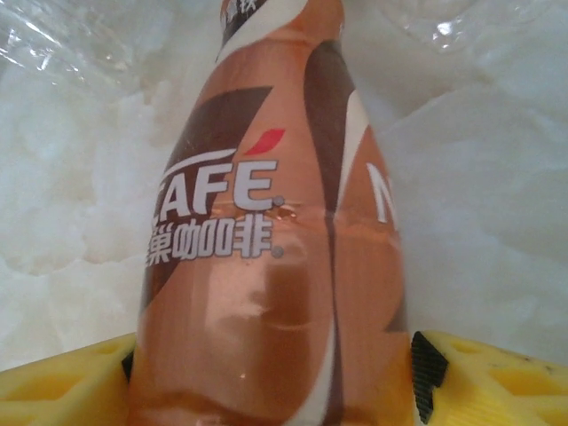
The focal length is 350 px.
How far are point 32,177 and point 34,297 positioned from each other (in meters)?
0.049

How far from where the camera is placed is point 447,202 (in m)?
0.110

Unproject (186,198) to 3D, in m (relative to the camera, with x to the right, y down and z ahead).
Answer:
(-0.018, -0.003, 0.066)

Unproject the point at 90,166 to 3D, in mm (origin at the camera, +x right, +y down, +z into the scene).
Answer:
(-76, -20, 136)

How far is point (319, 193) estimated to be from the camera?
0.207 feet

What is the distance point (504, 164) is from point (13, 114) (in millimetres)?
191

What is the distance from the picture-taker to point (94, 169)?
0.446ft

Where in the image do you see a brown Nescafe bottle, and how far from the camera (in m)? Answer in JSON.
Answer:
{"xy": [276, 223], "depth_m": 0.060}

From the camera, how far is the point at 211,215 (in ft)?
0.206

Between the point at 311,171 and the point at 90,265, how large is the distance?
0.105 m

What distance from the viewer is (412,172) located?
113 mm

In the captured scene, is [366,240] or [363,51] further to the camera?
[363,51]

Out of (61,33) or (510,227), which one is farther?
(61,33)

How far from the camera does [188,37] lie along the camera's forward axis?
138 millimetres

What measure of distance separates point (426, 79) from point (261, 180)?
86 millimetres

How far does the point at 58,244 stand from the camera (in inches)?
5.26

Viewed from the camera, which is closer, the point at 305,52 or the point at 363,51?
the point at 305,52

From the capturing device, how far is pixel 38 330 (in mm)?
129
